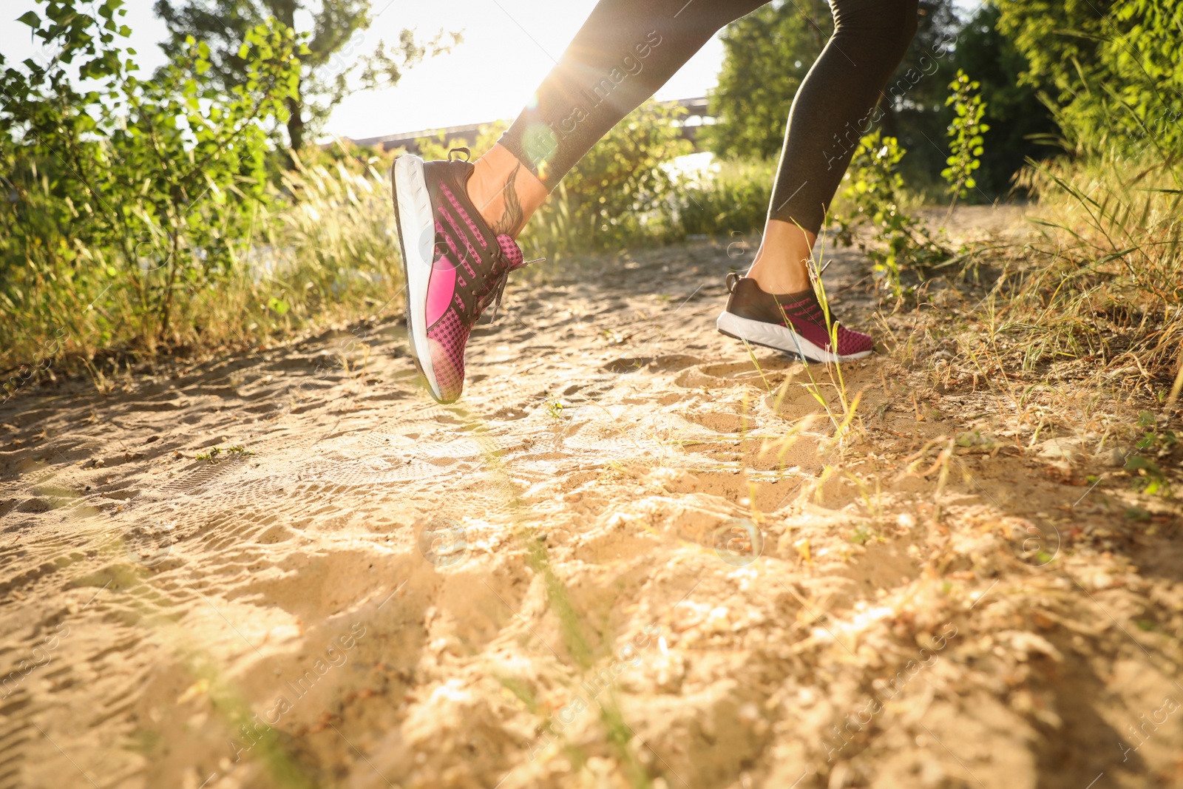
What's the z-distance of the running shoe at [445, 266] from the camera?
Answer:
Roughly 74.8 cm.
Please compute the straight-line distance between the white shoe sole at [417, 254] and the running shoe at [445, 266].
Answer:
Roughly 3.3 cm.
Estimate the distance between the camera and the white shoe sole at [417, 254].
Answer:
Roughly 75.0 cm.
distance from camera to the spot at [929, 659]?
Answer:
Roughly 41.1 cm.
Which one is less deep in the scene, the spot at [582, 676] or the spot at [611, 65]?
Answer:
The spot at [582, 676].
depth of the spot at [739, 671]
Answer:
Roughly 42.3 cm.
